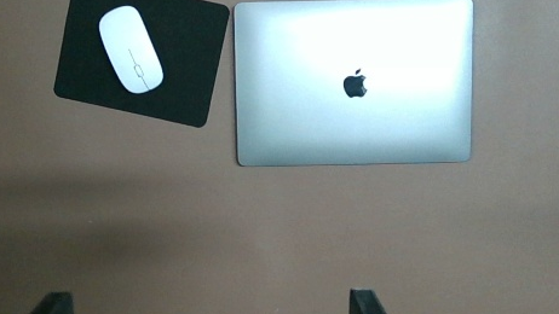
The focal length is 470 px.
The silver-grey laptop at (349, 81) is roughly 20.9 centimetres across.
